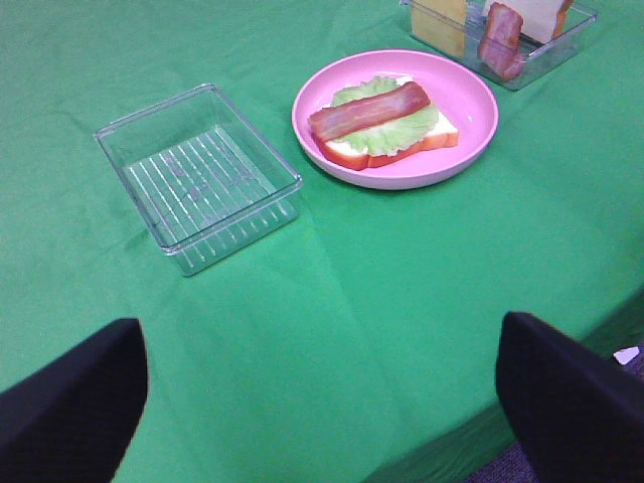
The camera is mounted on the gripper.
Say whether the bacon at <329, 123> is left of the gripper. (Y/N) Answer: N.
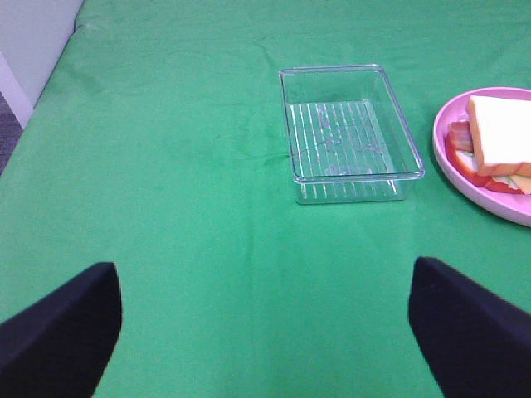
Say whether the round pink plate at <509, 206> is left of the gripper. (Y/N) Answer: N.
